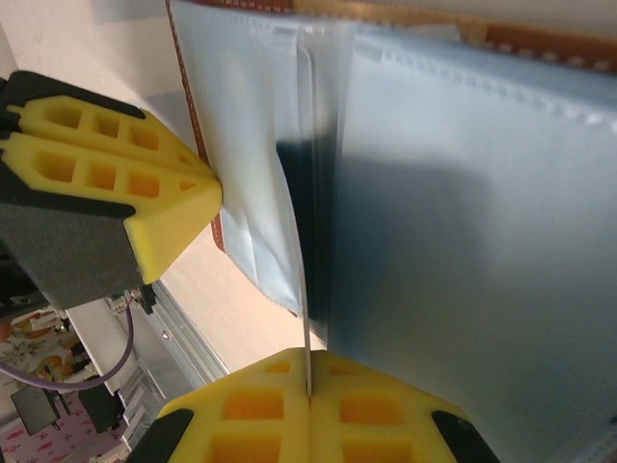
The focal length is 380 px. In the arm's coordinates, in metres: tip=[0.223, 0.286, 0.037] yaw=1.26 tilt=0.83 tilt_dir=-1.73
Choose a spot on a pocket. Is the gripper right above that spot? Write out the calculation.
Pocket: at (482, 240)
Going straight down, the gripper lands at: (373, 319)
Offset right in the picture ≈ 0.022 m
Offset up in the picture ≈ 0.039 m
Picture right, in the arm's axes = (cos(yaw), sin(yaw)) = (cos(1.26), sin(1.26)) = (0.306, 0.952)
Picture up, in the arm's axes = (-sin(yaw), cos(yaw)) = (-0.952, 0.306)
Move = offset right · picture right + offset up · picture up = 0.022 · (0.306, 0.952) + 0.039 · (-0.952, 0.306) = (-0.030, 0.033) m
New position = tip + move = (0.223, 0.286) + (-0.030, 0.033) = (0.193, 0.319) m
Distance to move = √((-0.030)² + 0.033²) = 0.045 m
Lined up (within 0.02 m)? 0.045 ≥ 0.02, so no
